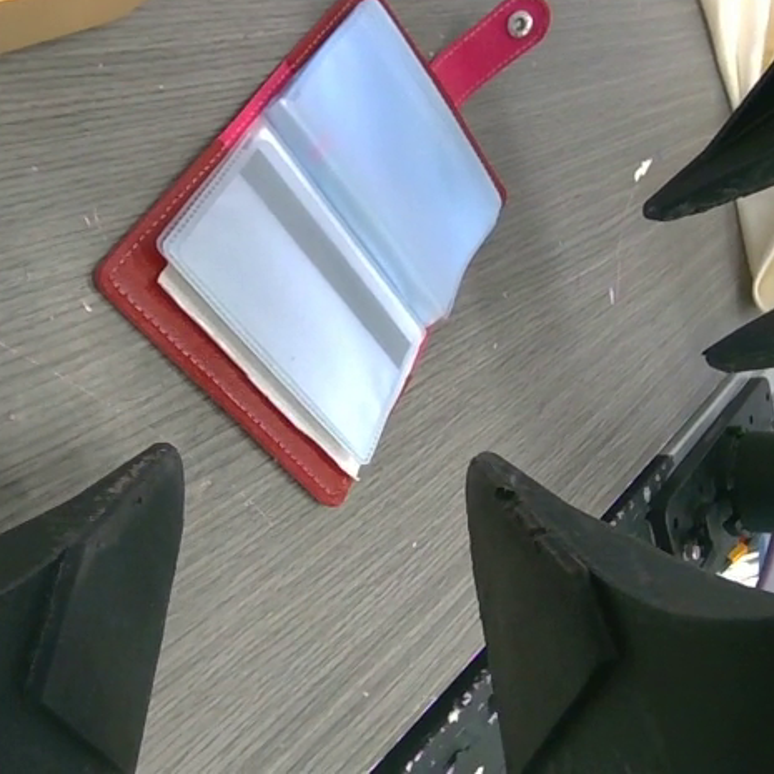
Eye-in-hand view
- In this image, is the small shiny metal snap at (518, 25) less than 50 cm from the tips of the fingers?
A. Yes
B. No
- A
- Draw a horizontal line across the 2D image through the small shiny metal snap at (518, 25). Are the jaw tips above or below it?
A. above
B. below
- B
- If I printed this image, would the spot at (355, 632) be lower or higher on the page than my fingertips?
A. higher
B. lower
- B
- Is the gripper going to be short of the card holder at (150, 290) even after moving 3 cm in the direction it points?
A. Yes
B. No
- A
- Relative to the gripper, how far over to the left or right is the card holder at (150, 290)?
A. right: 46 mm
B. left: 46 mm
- B
